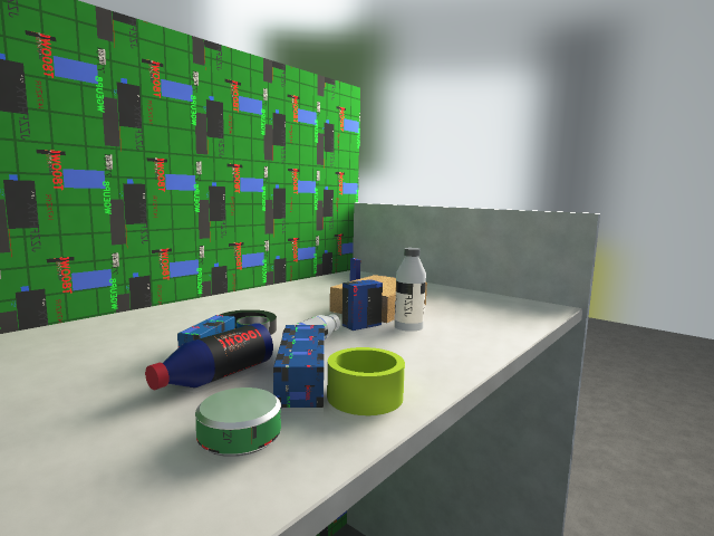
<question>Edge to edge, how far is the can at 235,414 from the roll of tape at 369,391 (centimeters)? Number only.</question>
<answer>7</answer>
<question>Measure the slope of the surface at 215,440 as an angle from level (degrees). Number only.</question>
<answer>90</answer>
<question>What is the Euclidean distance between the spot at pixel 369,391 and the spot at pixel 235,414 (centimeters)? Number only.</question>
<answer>15</answer>
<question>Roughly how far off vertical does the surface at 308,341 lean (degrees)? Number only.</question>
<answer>90</answer>
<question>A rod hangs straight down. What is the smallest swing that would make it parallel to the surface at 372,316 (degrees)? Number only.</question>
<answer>0</answer>
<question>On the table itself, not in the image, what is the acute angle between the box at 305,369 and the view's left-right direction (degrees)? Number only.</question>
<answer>86</answer>
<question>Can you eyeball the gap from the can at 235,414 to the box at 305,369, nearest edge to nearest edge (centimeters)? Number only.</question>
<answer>2</answer>
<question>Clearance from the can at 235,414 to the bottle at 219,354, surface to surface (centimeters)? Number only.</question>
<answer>7</answer>
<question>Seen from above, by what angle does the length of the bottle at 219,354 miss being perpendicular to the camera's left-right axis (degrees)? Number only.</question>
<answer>36</answer>
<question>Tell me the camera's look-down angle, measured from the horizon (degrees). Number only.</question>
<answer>10</answer>
